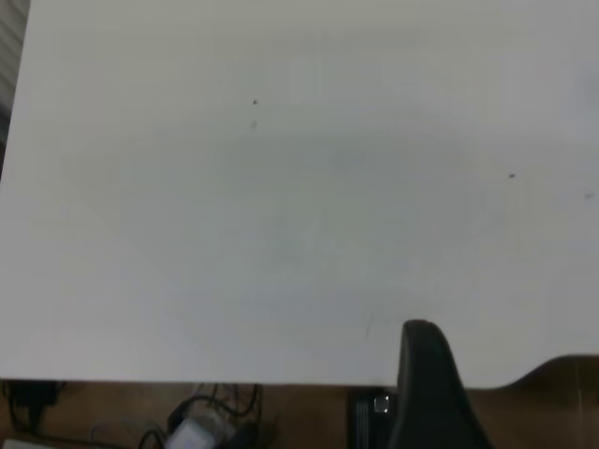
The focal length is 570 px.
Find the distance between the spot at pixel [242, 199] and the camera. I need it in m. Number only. 0.46
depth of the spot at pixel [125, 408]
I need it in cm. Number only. 115
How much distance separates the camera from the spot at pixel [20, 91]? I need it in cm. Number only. 50
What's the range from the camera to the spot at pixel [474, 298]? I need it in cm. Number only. 42
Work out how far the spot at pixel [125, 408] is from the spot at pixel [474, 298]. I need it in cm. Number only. 92
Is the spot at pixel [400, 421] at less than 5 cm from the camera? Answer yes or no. No
